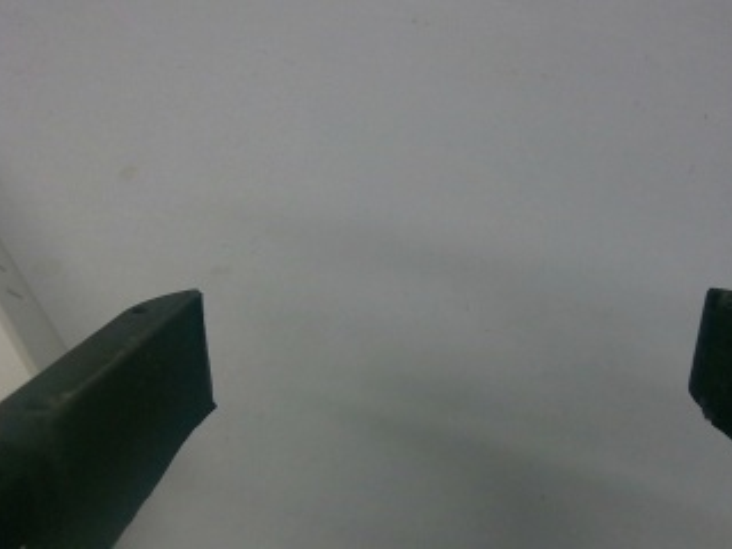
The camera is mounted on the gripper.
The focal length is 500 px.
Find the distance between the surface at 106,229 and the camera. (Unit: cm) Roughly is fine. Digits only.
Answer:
18
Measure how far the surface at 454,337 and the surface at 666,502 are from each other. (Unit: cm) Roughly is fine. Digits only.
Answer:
7
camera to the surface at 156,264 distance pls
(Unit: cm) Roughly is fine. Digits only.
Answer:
17
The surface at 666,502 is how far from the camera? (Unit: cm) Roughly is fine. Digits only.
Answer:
13
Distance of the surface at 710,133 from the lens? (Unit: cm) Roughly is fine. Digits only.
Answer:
18
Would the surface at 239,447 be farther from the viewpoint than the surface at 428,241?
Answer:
Nope.
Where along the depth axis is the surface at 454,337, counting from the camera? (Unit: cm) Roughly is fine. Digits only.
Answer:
15
